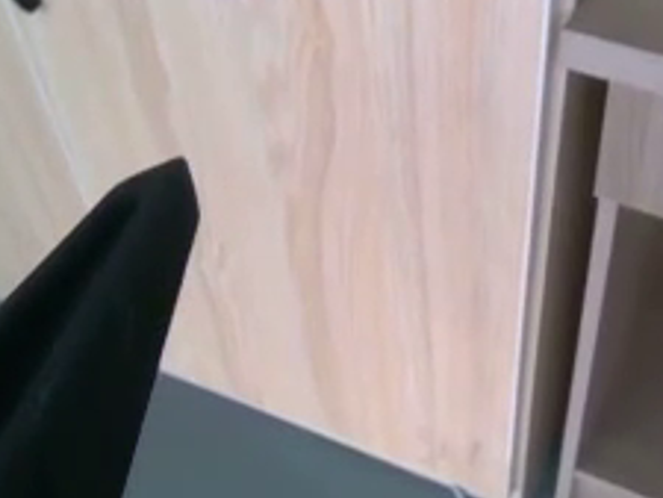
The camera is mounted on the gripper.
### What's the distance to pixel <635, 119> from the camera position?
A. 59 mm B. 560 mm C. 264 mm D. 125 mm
B

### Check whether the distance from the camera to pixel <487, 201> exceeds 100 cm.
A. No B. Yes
A

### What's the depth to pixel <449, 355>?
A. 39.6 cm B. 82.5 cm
B

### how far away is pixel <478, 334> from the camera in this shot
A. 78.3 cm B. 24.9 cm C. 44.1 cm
A

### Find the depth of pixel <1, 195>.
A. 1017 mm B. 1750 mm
A

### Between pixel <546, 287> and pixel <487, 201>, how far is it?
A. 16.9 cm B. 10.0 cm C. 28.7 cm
B

